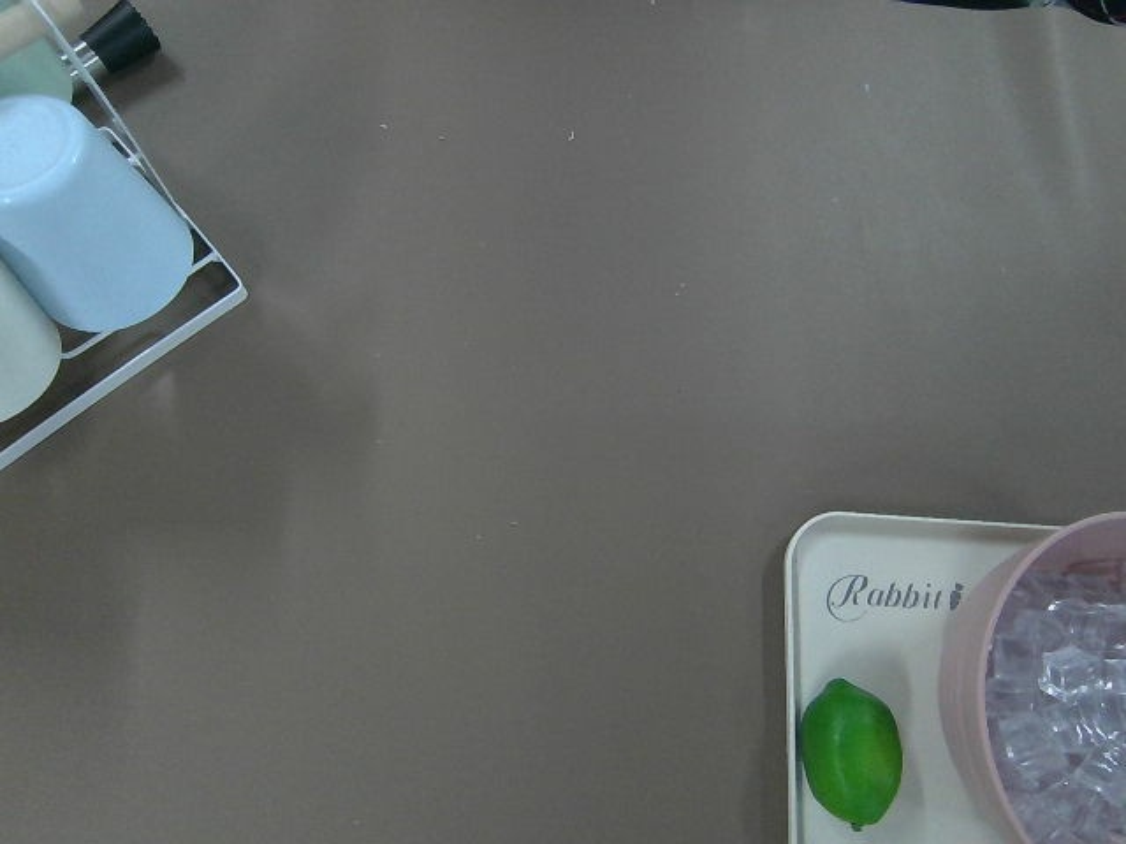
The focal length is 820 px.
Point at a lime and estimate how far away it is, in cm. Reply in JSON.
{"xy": [854, 755], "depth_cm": 41.6}
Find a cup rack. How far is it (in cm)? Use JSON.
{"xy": [215, 310], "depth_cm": 46.8}
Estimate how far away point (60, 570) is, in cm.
42.8
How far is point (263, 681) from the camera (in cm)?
42.9
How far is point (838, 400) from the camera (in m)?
0.52
